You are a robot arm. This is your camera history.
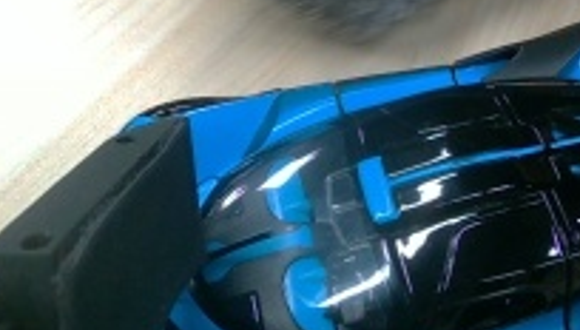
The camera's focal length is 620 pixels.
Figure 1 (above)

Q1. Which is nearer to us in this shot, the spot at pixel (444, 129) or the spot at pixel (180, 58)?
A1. The spot at pixel (444, 129).

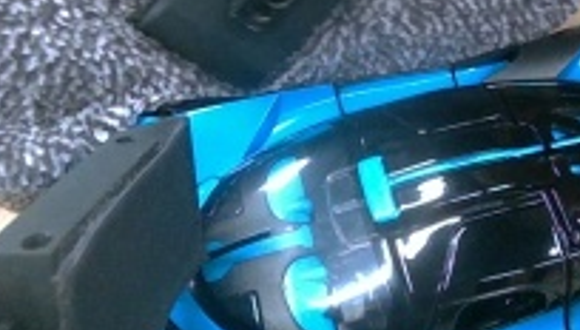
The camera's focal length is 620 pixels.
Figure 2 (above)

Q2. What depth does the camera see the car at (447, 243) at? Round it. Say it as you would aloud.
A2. Nine centimetres.

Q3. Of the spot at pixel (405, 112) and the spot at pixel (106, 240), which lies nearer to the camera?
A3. The spot at pixel (106, 240).

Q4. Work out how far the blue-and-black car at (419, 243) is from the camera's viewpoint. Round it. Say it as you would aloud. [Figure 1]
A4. Nine centimetres.

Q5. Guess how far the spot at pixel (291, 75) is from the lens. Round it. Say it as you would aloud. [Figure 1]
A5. Sixteen centimetres.

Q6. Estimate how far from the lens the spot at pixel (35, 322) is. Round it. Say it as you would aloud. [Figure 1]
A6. Seven centimetres.

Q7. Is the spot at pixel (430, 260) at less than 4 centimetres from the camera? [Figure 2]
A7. Nope.

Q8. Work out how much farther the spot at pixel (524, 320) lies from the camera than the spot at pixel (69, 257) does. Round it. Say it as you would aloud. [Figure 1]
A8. Three centimetres.

